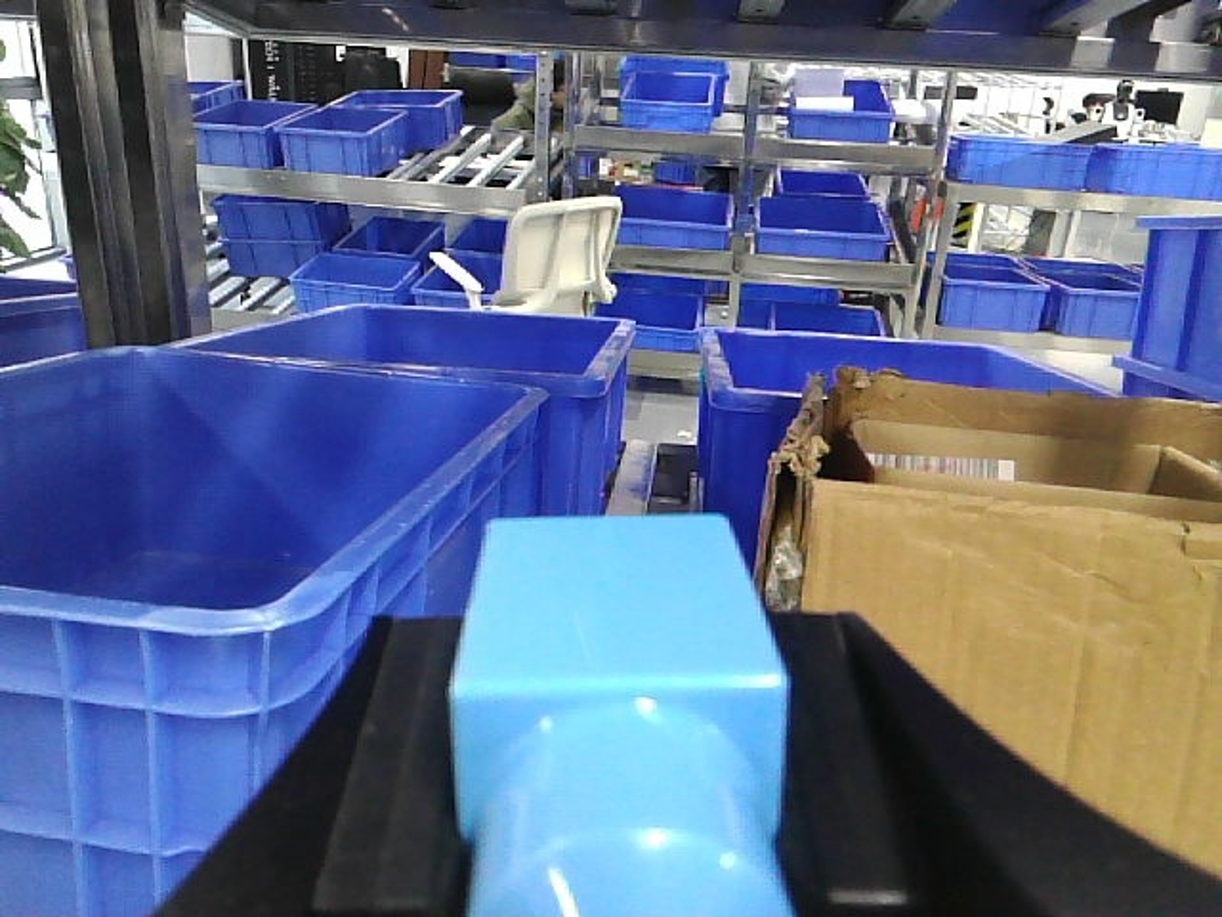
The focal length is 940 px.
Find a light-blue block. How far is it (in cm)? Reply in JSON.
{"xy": [621, 686], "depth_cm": 8.6}
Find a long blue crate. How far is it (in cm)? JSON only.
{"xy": [325, 495], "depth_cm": 68.7}
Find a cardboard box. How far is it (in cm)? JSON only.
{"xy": [1058, 606], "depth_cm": 35.7}
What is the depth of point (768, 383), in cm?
105.3
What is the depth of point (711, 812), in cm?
7.8
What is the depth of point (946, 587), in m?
0.364
